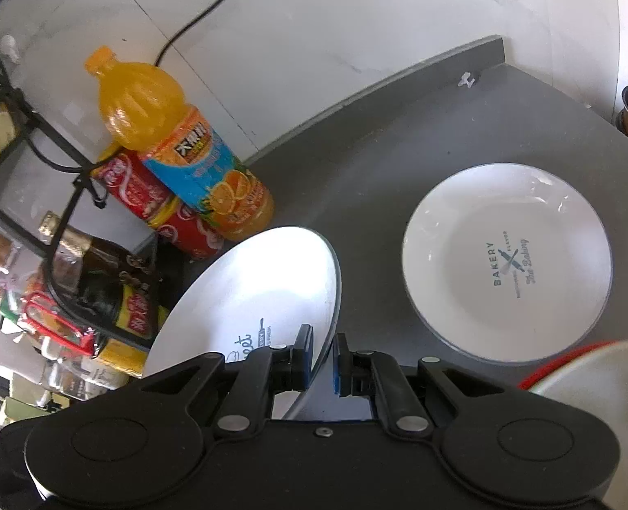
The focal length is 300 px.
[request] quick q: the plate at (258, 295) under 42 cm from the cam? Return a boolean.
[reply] True
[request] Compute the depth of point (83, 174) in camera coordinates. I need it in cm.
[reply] 26.1 cm.
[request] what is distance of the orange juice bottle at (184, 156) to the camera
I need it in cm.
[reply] Looks like 25.8 cm.
